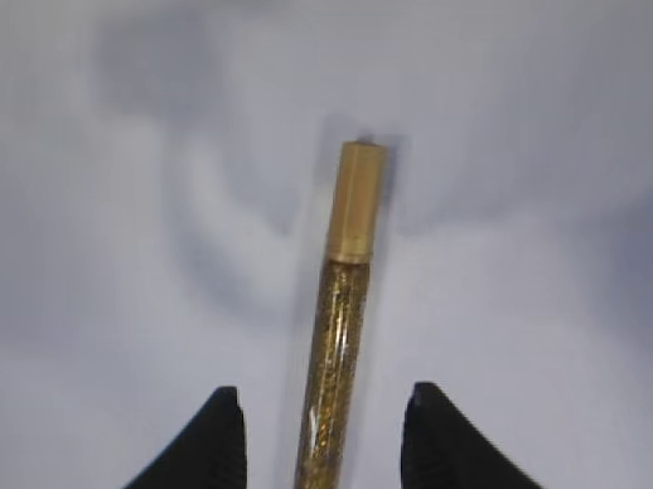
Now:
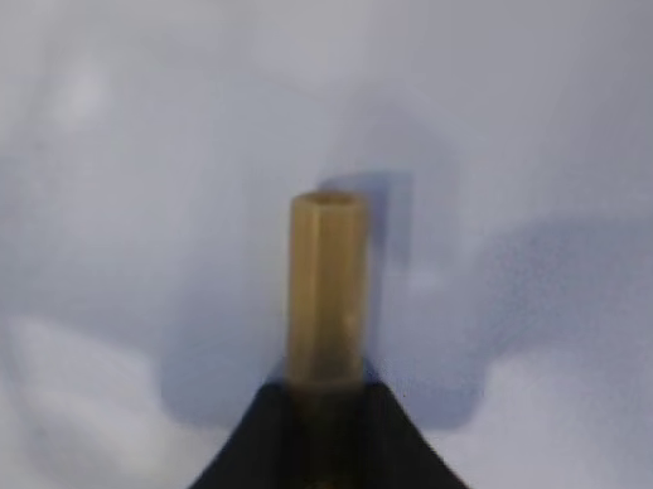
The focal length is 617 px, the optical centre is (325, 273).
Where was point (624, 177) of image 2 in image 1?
[563, 154]
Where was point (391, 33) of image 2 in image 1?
[434, 60]
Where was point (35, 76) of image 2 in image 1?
[231, 68]
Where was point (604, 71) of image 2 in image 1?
[553, 91]
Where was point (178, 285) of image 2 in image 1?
[292, 199]
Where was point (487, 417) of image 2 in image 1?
[472, 303]
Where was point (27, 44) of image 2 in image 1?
[229, 50]
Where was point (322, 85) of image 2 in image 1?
[392, 85]
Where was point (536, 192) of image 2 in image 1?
[511, 159]
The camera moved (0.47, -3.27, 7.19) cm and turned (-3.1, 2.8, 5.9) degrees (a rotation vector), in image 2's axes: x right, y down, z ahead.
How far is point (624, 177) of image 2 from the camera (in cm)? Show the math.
Same point in image 1: (563, 154)
Lens distortion: small
With the camera's turn undone = (563, 154) rotated by (3.1, -2.8, -5.9) degrees = (517, 99)
Shift in x = 517 - 624 = -107 px
Pixels from centre = 517 - 325 = 192 px
Depth = (focal length * move right - pixels from centre * move ahead) / shift = (617 * 0.47 - 192 * 7.19) / (-107) = (289.99 - 1380.48) / (-107) = -1090.49 / (-107) = 10.2 cm
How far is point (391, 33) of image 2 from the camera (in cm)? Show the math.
Same point in image 1: (434, 60)
Lens distortion: small
With the camera's turn undone = (434, 60) rotated by (3.1, -2.8, -5.9) degrees = (381, 15)
Shift in y = 15 - 33 = -18 px
Pixels from centre = 15 - 273 = -258 px
Depth = (focal length * move down - pixels from centre * move ahead) / shift = (617 * (-3.27) - (-258) * 7.19) / (-18) = (-2017.59 - (-1855.02)) / (-18) = -162.57 / (-18) = 9.0 cm
